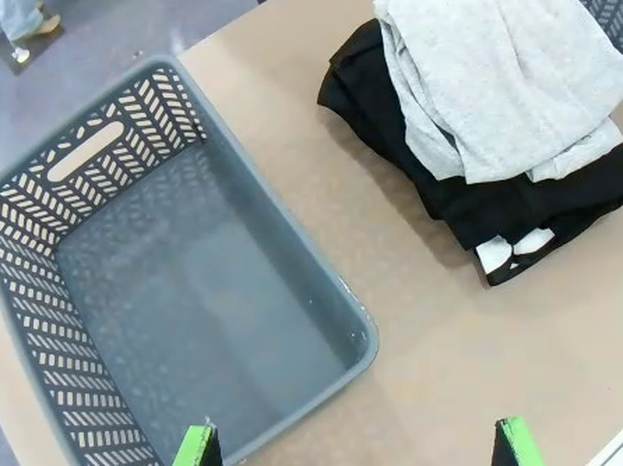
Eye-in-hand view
How far are pixel (108, 140) and pixel (187, 269) from each other? Use cm.

18.4 cm.

Which sits closer to the camera, pixel (539, 394) or pixel (187, 269), in this frame?

Pixel (539, 394).

Is the distance from the camera to pixel (285, 257) smaller than the distance from the camera to pixel (108, 140)?

Yes.

How far does pixel (18, 136) lie from the point of view of this shot? Use cm.

170.1 cm.

does pixel (73, 232) sit further than 80 cm away from the lens

No.

Tell me how far it is between pixel (18, 136) and pixel (539, 394). Use cm.

193.8 cm.

Quick check: how far is pixel (73, 232) from pixel (303, 275)? Use cm.

25.2 cm.

From where this photo was taken, how far away is pixel (303, 275)? Use cm.

43.2 cm.

